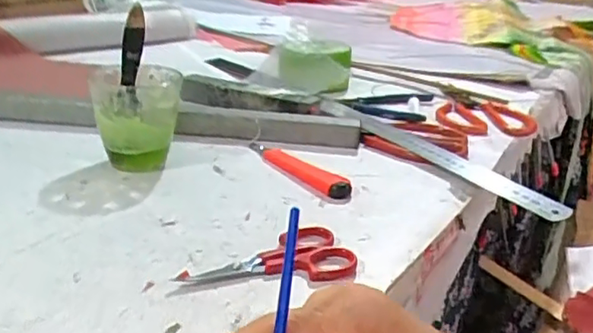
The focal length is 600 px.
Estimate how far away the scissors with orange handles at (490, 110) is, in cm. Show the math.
Opposite edges: (443, 105), (537, 130)
Actual span across the view ≈ 12.2 cm
Span in the image = √((537 − 443)² + (130 − 105)²) = 97 px
Distance = focal length × actual span ÷ span in the image = 600 × 12.2 ÷ 97 = 75.5 cm
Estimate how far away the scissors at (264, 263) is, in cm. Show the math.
Opposite edges: (169, 279), (357, 258)
Actual span across the view ≈ 13.1 cm
Span in the image = √((357 − 169)² + (279 − 258)²) = 189 px
Distance = focal length × actual span ÷ span in the image = 600 × 13.1 ÷ 189 = 41.6 cm
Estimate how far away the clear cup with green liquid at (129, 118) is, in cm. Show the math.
Opposite edges: (141, 64), (140, 172)
Actual span across the view ≈ 10.1 cm
Span in the image = √((141 − 140)² + (172 − 64)²) = 108 px
Distance = focal length × actual span ÷ span in the image = 600 × 10.1 ÷ 108 = 56.1 cm
